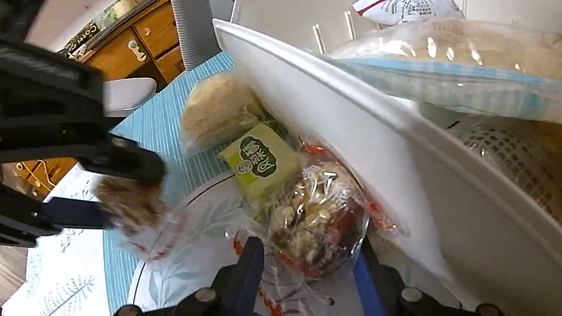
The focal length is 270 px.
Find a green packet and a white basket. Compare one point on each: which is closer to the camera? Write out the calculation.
Green packet: pixel (263, 161), depth ≈ 16.3 cm
White basket: pixel (350, 118), depth ≈ 7.9 cm
Compare the depths: 7.9 < 16.3
Answer: white basket
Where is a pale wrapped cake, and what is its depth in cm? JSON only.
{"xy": [219, 113], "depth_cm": 18.2}
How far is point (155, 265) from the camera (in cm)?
15.6
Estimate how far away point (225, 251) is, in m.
0.15
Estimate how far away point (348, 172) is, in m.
0.12
